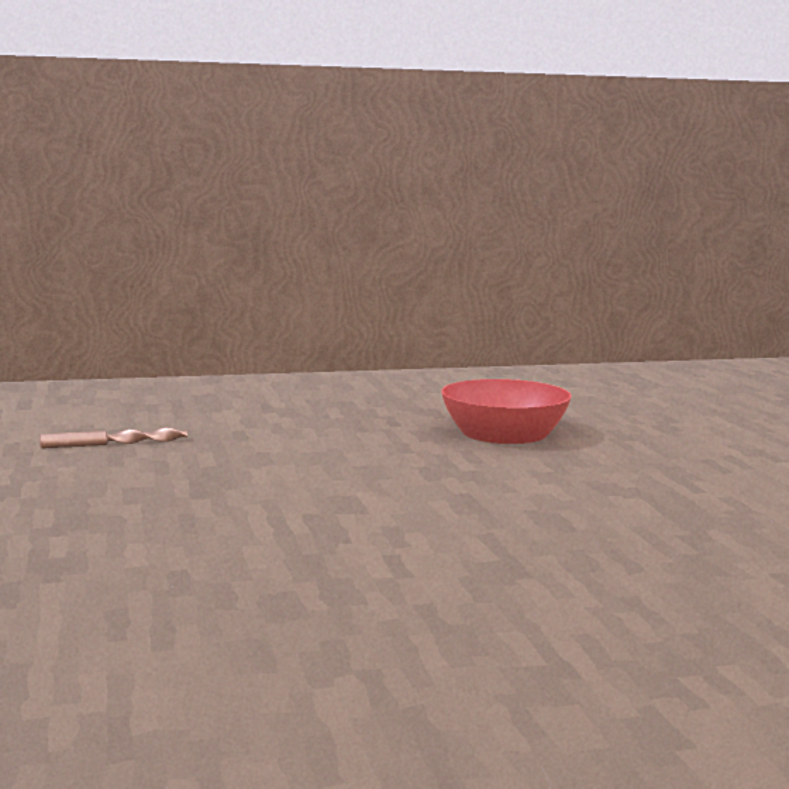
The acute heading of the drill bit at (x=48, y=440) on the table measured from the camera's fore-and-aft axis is 74 degrees.
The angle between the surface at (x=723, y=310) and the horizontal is 90 degrees.
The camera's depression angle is 13 degrees.
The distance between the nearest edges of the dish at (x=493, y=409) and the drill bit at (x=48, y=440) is 15.4 cm.
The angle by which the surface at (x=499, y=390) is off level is 68 degrees.
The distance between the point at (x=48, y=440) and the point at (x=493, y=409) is 25.5 cm.
